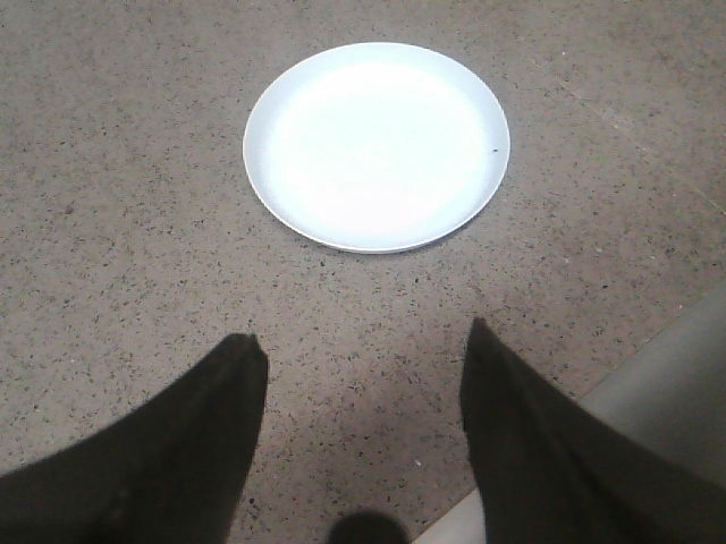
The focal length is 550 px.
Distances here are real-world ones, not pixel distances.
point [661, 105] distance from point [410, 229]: 0.217 m
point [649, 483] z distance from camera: 0.069 m
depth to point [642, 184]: 0.381 m
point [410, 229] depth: 0.365 m
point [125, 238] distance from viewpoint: 0.376 m
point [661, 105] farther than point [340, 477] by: 0.117 m
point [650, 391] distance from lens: 0.312 m
